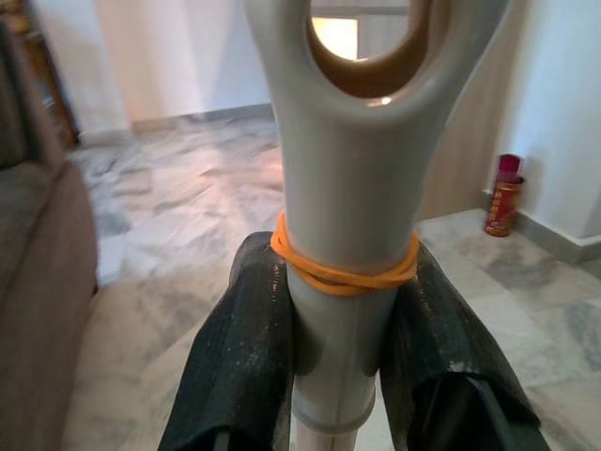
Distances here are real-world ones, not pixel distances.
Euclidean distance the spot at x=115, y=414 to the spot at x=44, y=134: 31 in
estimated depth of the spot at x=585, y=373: 40 in
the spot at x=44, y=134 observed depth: 41 in
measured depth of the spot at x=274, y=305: 3 in
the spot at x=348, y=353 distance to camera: 3 in
